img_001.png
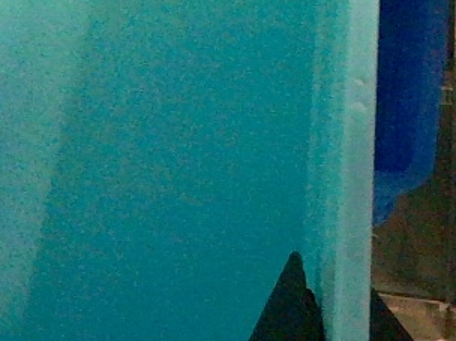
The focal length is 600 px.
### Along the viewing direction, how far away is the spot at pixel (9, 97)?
19.3 centimeters

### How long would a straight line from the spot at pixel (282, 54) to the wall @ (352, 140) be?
11.2 centimeters

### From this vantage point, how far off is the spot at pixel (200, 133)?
18.3 centimeters

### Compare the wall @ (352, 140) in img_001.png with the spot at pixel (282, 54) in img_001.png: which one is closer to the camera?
the wall @ (352, 140) in img_001.png

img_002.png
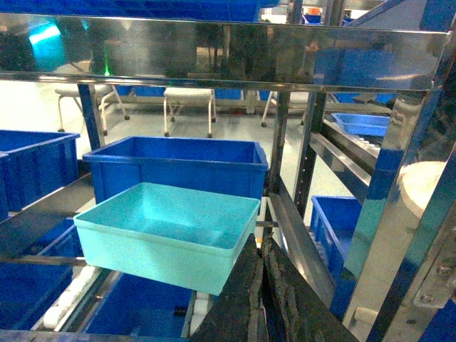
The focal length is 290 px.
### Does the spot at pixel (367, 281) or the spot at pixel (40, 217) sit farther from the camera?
the spot at pixel (40, 217)

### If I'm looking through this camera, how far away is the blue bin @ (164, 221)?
76.7 centimeters

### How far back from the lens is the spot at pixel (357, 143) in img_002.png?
70.6 centimeters

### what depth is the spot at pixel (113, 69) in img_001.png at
18.9 centimeters

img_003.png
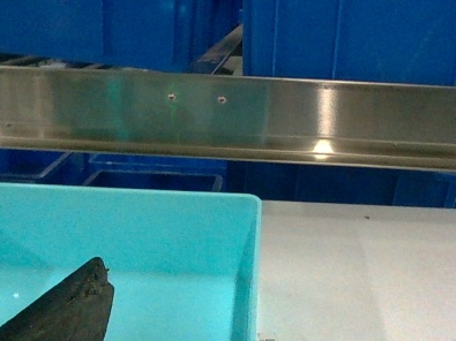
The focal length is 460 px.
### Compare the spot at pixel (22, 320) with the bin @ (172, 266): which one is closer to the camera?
the spot at pixel (22, 320)

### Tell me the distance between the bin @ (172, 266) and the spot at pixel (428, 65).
34.9 centimeters

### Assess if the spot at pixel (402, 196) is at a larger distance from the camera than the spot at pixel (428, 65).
yes

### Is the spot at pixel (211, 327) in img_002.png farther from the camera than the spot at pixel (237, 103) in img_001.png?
no

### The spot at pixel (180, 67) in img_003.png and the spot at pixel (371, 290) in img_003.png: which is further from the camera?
the spot at pixel (180, 67) in img_003.png

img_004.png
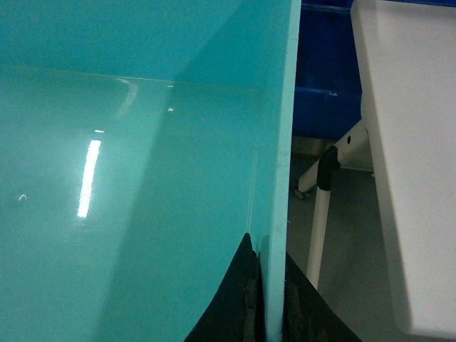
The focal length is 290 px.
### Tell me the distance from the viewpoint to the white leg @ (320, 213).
65.4 centimeters

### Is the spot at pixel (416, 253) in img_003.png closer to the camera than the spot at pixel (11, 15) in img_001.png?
no

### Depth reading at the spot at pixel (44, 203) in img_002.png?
75.9 centimeters

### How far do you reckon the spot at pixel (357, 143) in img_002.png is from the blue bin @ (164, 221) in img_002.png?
52.9 centimeters

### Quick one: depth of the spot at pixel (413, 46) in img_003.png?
49.0 centimeters

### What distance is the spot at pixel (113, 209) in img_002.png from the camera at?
65.6 centimeters

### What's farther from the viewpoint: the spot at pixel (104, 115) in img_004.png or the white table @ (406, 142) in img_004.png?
the white table @ (406, 142) in img_004.png

